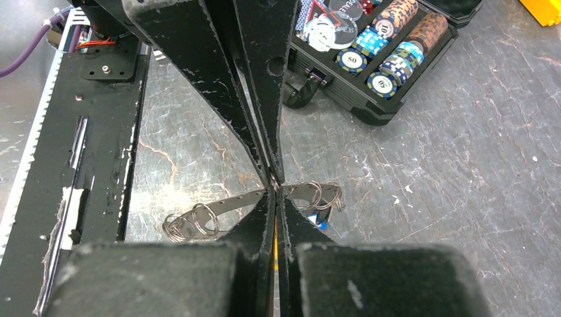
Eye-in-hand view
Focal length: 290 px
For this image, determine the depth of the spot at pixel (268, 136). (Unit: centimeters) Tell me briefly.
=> It's roughly 14.0 cm from the lens.
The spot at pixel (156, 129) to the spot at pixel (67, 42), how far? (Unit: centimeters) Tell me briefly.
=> Roughly 20.9 cm.
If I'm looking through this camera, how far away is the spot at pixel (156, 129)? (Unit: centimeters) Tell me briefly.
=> The spot at pixel (156, 129) sits about 37.9 cm away.
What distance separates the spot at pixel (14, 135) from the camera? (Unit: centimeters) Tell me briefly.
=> Maybe 35.7 cm.
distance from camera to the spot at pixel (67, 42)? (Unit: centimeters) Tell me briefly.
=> Close to 42.3 cm.
